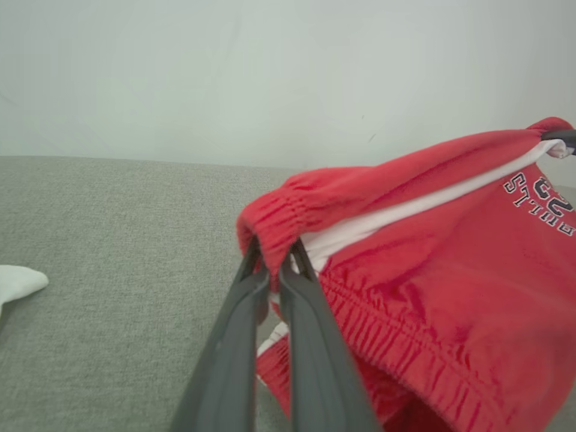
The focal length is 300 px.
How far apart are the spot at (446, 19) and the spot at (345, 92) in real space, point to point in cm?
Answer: In the real scene, the spot at (446, 19) and the spot at (345, 92) are separated by 18.5 centimeters, point to point.
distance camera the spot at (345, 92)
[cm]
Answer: The spot at (345, 92) lies at roughly 47.1 centimeters from the camera.
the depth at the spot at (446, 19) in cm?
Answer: Along the camera's viewing axis, the spot at (446, 19) is 44.6 centimeters out.
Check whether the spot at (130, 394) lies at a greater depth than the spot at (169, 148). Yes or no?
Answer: no
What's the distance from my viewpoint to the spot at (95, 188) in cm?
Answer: The spot at (95, 188) sits 23.4 centimeters from the camera.
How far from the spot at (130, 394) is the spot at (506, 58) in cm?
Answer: Taking depth into account, the spot at (506, 58) and the spot at (130, 394) are 69.1 centimeters apart.
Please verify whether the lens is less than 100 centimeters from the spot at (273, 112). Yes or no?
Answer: yes
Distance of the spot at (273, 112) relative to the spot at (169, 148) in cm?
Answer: The estimated distance from the spot at (273, 112) to the spot at (169, 148) is 17.2 centimeters.
